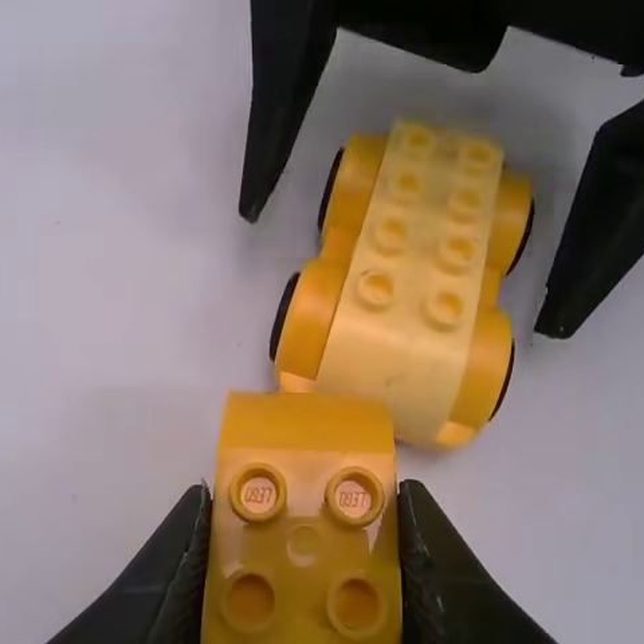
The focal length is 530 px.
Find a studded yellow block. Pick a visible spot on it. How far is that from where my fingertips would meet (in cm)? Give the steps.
Where the fingertips would meet: pixel (289, 517), depth: about 9.5 cm
Studded yellow block: pixel (294, 522), depth: about 8.6 cm
Ahead = object depth - fingertip depth = 8.6 - 9.5 = -0.9 cm
Right of the fingertips: about 0.1 cm
Down from the fingertips: about -0.2 cm
Distance = sqrt(ahead^2 + right^2 + down^2) = sqrt((-0.9)^2 + 0.1^2 + (-0.2)^2) = 0.9 cm
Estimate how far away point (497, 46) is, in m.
0.158
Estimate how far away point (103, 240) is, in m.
0.175
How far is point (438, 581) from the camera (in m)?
0.064
